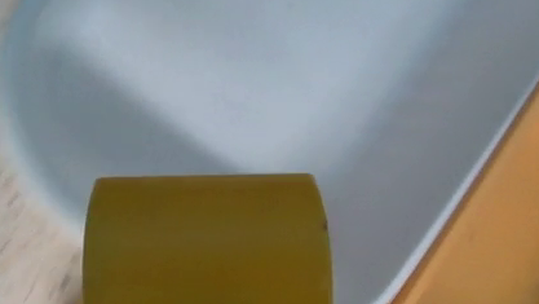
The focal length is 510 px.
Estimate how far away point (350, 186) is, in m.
0.237
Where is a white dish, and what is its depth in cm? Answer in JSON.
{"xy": [361, 43], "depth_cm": 23.4}
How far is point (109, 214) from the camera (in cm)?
7.3
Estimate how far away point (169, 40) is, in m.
0.206
